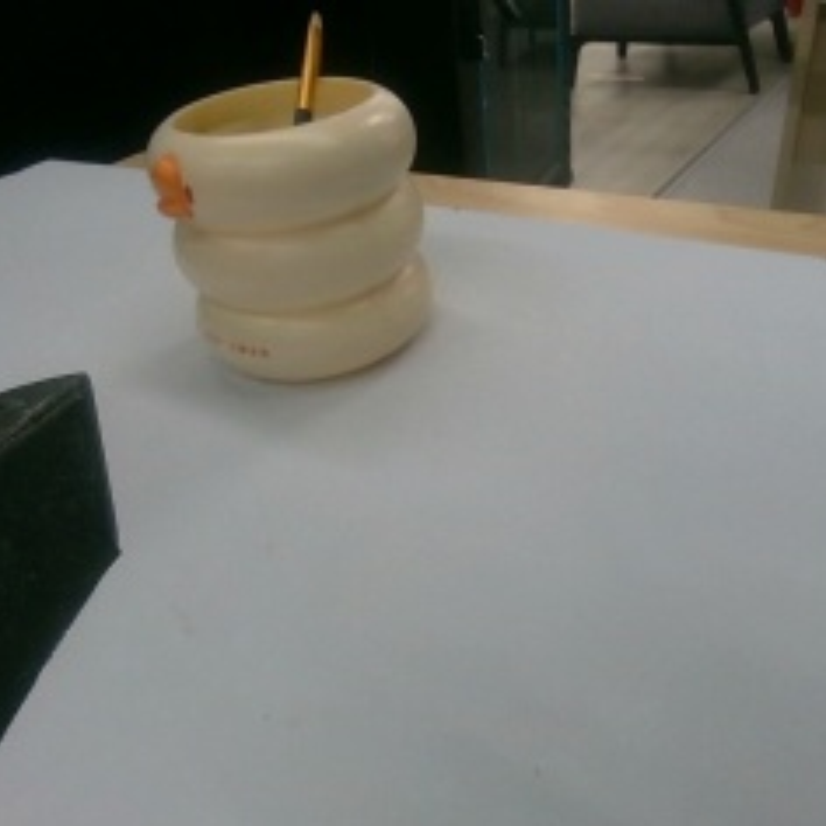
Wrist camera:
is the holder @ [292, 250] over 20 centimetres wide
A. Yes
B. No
B
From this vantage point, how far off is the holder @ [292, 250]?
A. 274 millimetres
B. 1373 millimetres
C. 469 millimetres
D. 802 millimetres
A
